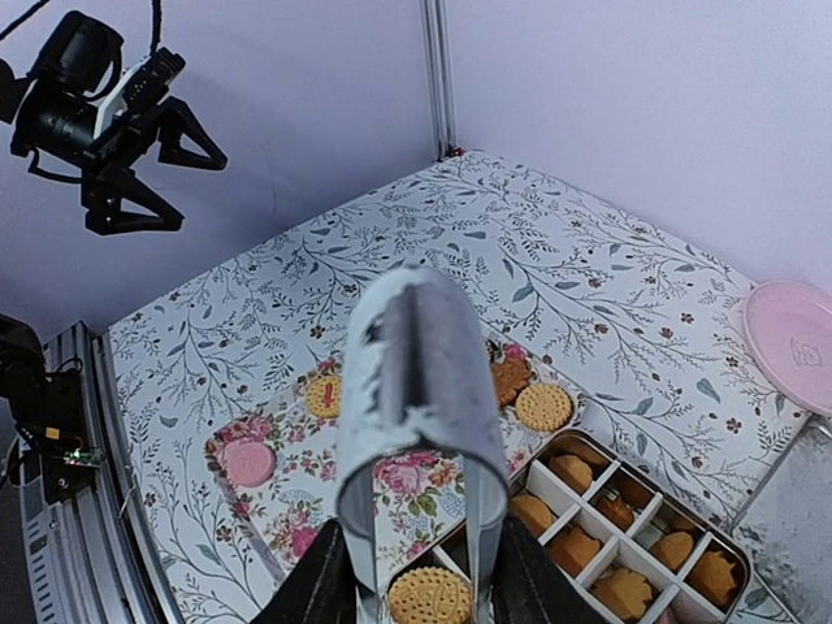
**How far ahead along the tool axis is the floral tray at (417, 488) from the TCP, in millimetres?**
Around 179 mm forward.

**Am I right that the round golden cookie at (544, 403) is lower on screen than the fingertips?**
No.

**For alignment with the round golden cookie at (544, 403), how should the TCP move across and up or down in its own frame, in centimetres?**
You'd move 10.8 cm right and 14.1 cm down.

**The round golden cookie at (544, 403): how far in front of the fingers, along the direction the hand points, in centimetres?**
That'd be 23.4 cm.

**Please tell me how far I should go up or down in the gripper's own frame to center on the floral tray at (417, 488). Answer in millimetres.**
Move the gripper 182 mm down.

